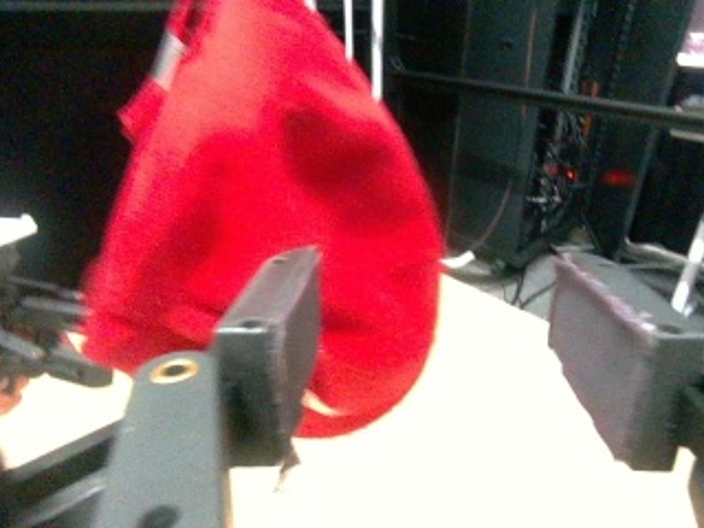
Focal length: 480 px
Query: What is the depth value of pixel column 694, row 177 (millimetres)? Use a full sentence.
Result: The estimated depth of pixel column 694, row 177 from the camera is 1793 millimetres.
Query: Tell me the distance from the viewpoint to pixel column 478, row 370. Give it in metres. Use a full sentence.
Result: The distance from the camera to pixel column 478, row 370 is 0.553 metres.
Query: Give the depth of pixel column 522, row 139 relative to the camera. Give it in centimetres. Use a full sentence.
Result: Pixel column 522, row 139 appears at a camera distance of 159.4 centimetres.
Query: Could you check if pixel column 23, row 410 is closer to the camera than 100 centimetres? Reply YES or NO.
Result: YES
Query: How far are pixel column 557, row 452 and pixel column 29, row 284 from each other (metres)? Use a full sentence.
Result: Pixel column 557, row 452 and pixel column 29, row 284 sit about 0.479 metres from each other.
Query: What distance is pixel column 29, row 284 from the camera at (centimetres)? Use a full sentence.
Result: From the lens, pixel column 29, row 284 is about 37.7 centimetres away.
